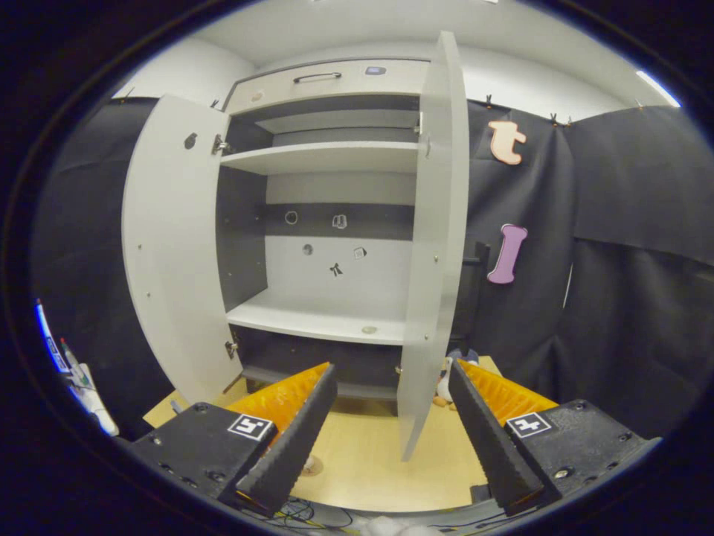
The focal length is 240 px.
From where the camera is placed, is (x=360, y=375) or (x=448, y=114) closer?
(x=448, y=114)

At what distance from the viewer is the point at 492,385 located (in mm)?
97

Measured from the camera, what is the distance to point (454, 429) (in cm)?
53.4

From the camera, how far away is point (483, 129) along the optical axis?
2.613 ft

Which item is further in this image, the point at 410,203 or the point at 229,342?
the point at 410,203

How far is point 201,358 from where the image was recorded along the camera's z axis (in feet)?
1.452

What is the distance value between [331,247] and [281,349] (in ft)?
1.402

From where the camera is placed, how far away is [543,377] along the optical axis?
0.883 metres

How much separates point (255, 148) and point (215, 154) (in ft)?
0.668

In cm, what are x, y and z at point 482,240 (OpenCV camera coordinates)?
(52.4, -13.4, 89.8)

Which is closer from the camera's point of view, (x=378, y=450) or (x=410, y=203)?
(x=378, y=450)

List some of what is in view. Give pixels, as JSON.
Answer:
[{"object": "table", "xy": [370, 461]}]

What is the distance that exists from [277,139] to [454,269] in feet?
2.560

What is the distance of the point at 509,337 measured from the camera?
93.1 cm

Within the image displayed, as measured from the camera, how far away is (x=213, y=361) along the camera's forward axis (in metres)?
0.483

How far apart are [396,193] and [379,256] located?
23.6cm

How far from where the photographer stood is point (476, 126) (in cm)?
80.1

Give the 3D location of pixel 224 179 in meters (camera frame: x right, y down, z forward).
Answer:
(-0.337, -0.250, 0.490)
